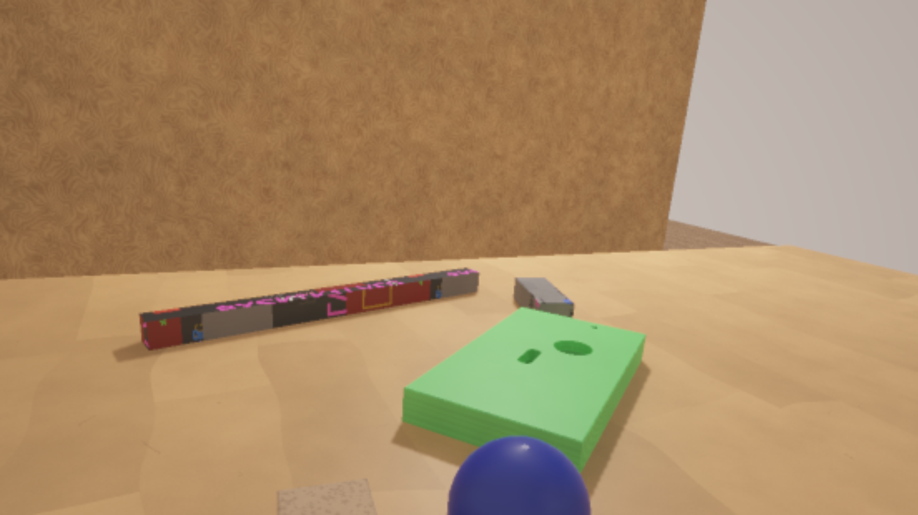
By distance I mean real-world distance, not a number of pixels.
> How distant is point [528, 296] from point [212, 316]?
~8.2 inches.
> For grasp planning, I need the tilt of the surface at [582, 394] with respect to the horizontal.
~0°.
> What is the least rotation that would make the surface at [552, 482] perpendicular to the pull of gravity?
~36°.
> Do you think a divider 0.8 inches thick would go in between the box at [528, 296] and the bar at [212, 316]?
Yes.
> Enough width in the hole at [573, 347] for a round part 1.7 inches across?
No.
